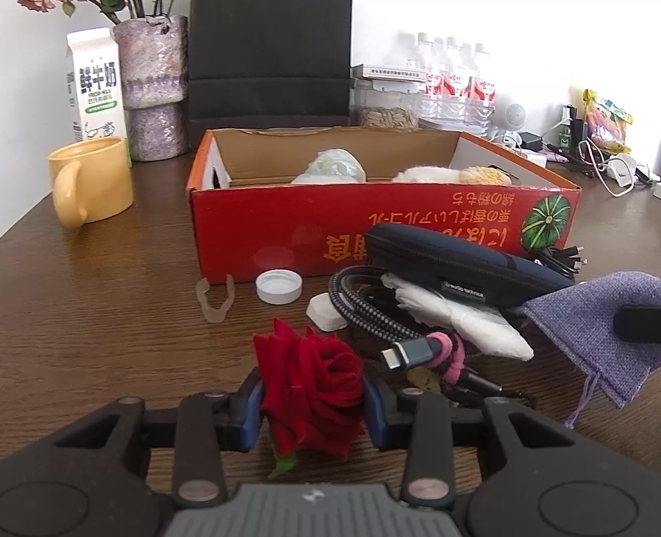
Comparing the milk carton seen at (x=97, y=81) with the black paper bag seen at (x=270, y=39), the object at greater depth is the black paper bag.
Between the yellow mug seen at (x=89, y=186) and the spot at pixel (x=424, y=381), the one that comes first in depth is the spot at pixel (x=424, y=381).
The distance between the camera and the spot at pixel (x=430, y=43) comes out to sixty-three centimetres.
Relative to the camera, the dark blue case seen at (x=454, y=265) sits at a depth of nineteen centimetres.
